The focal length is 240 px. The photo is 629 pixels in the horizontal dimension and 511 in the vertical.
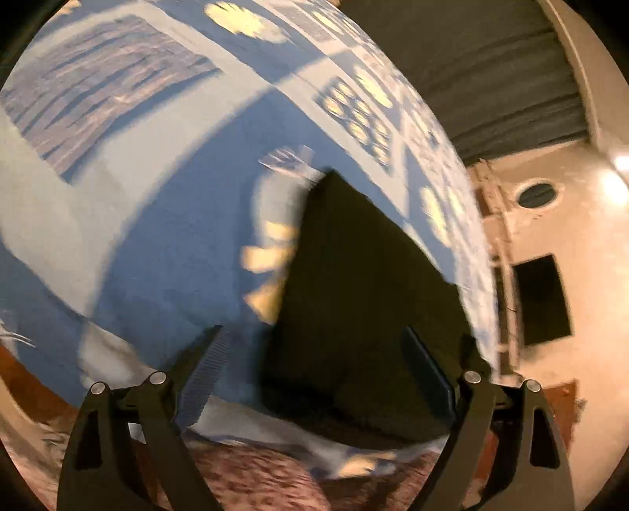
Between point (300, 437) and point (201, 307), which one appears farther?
point (300, 437)

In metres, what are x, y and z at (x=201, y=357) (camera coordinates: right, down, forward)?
(-0.044, 0.036, 0.081)

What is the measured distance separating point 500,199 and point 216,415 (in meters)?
2.984

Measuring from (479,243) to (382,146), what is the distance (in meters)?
0.817

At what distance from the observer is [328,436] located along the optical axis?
0.128 meters

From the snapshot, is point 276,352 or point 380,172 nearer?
point 276,352

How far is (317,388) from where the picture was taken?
0.124 metres

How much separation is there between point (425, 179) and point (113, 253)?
52.4 centimetres

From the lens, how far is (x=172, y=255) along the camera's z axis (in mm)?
103

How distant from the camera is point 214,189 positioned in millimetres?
128

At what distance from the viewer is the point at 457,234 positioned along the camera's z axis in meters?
0.549

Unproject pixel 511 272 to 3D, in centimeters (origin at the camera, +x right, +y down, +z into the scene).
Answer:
(188.1, 8.2, 174.2)

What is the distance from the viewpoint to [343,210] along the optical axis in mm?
165

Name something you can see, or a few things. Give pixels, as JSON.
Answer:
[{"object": "pants", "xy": [353, 283]}]

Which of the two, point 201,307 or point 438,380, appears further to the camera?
point 201,307

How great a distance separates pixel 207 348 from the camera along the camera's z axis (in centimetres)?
8.7

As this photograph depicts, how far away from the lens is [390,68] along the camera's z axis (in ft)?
2.621

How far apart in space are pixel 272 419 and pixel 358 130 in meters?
0.332
